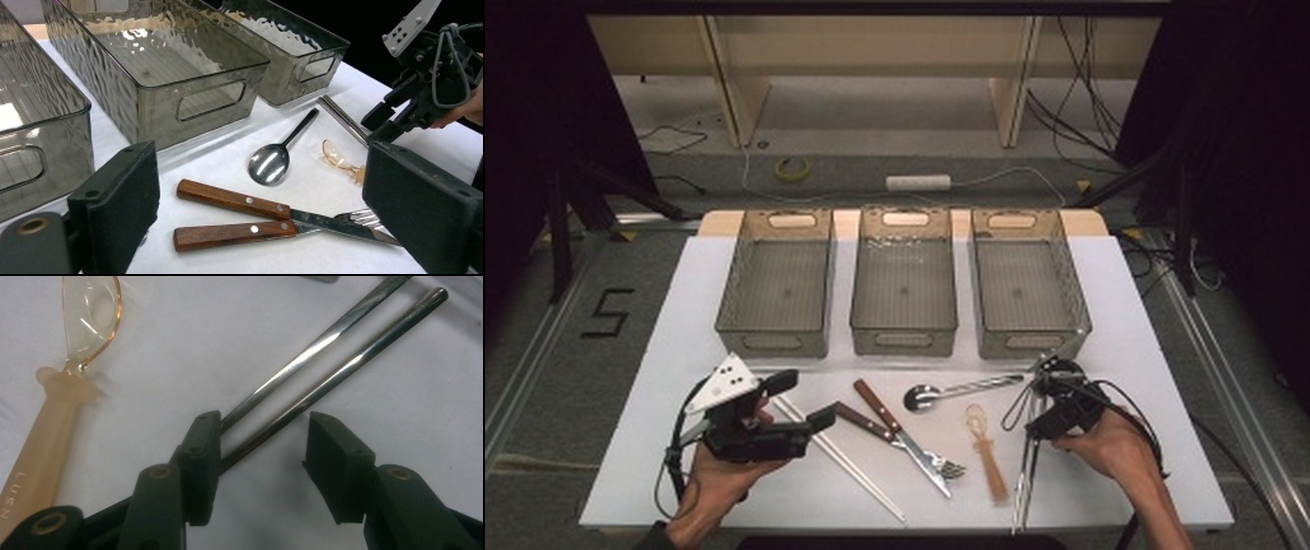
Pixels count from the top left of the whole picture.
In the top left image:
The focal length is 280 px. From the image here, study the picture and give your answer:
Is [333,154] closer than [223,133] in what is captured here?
No

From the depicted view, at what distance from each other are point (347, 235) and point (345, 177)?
0.08 m

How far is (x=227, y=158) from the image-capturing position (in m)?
0.28

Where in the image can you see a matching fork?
(232, 233)

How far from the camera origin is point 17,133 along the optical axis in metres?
0.15

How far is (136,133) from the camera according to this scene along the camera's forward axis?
0.795 feet

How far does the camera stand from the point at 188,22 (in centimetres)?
38.4

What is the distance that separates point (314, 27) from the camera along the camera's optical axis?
1.483 feet

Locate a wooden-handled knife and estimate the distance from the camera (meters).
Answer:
(238,199), 0.235 meters

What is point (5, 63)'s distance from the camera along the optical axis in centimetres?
30.4

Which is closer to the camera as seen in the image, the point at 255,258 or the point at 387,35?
the point at 255,258

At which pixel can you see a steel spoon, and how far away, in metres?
(270,160), 0.280 metres

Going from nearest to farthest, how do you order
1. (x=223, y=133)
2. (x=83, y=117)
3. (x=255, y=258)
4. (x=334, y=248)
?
(x=83, y=117)
(x=255, y=258)
(x=334, y=248)
(x=223, y=133)

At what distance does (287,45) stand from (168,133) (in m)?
0.33

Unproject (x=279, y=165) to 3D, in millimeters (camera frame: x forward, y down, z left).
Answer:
(279, 28, -38)

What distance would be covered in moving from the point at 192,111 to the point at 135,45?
0.561 ft

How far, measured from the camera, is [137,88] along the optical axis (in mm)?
210

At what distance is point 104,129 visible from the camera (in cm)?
27.1

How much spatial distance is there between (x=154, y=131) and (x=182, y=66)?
18.5 centimetres

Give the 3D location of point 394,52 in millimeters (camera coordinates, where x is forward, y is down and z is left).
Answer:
(292, -89, -162)
